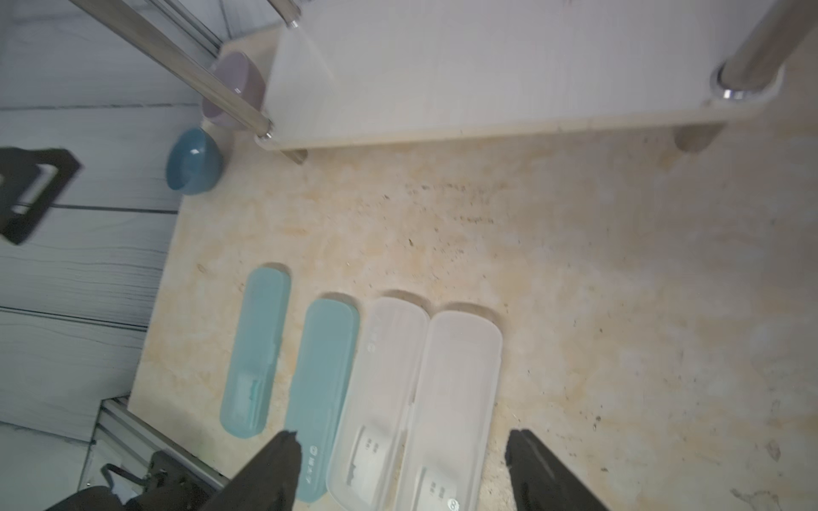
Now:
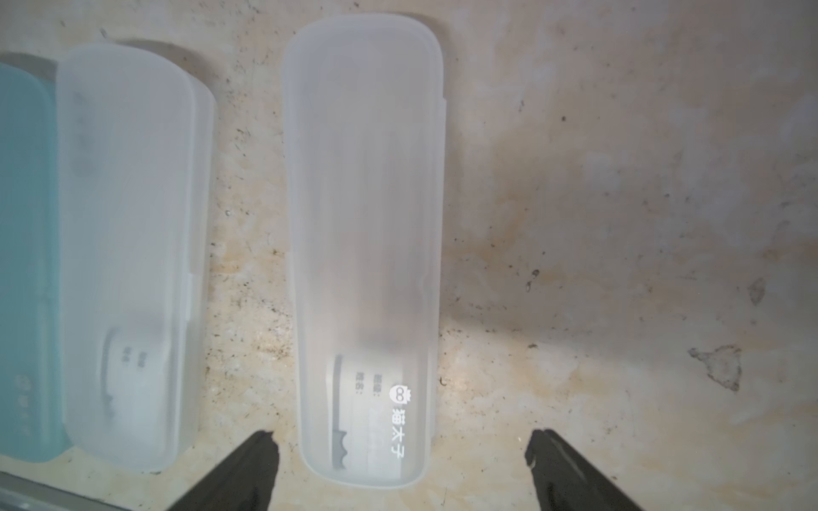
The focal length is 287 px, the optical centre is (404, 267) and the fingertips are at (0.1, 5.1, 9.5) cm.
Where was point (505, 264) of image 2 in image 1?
[576, 411]
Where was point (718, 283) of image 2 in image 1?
[738, 439]
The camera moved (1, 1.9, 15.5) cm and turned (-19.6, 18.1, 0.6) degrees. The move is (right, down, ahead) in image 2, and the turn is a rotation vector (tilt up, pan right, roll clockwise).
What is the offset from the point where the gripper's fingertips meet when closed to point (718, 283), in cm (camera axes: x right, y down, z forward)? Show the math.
Match in image 1: (738, 439)
Lens distortion: small
Corrected for the turn = (738, 439) rotated by (19.6, -18.1, -0.6) degrees = (558, 299)
Shift in x = 558 - 718 = -160 px
Pixels from centre = 558 - 404 = 154 px
Depth = (focal length × move right - pixels from centre × move ahead) / shift = (287 × 1 - 154 × 15.5) / (-160) = (287 - 2387) / (-160) = -2100 / (-160) = 13.1 cm
Right of the camera = (x - centre x) × depth / focal length = (718 - 404) × 13.1 / 287 = 14.3 cm
Down from the camera = (y - centre y) × depth / focal length = (283 - 267) × 13.1 / 287 = 0.7 cm
Offset = (right, down, depth) - fingertips = (14.3, 0.7, 13.1) - (0.1, 5.1, 9.5) = (14.2, -4.4, 3.6) cm
Between the fingers? no
